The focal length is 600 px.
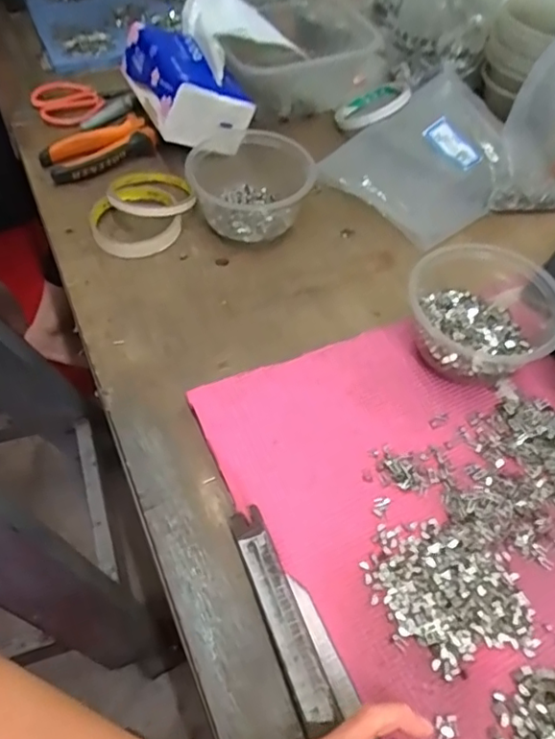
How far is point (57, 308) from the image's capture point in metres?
1.054

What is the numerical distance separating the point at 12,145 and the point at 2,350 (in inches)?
10.89

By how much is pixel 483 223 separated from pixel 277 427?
0.320 m

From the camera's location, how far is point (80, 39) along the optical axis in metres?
0.744

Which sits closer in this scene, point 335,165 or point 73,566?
point 335,165

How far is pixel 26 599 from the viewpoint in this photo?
0.766m

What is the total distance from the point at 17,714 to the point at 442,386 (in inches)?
13.74

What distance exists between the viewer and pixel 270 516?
15.52 inches

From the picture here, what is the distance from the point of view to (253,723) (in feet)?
1.098

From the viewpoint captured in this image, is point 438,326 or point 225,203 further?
point 225,203

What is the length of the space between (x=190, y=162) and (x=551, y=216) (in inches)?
14.24

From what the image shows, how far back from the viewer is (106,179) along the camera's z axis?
0.615 meters

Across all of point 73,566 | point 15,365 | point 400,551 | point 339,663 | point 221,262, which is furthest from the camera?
point 15,365

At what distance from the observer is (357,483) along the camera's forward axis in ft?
1.359

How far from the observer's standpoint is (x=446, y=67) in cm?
68.6

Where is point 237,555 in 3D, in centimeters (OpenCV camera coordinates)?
(-2.6, 12.3, 39.4)

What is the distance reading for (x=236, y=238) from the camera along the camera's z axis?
1.836 ft

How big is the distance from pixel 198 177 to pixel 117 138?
4.62 inches

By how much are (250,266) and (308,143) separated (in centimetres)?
19.2

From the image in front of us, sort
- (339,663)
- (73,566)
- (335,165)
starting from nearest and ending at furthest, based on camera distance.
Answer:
(339,663) → (335,165) → (73,566)

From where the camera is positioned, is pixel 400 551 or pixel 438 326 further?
pixel 438 326

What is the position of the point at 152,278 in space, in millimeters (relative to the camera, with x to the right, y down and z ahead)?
(-112, -81, 530)

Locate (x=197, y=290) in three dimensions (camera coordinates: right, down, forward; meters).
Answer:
(-0.070, -0.069, 0.520)
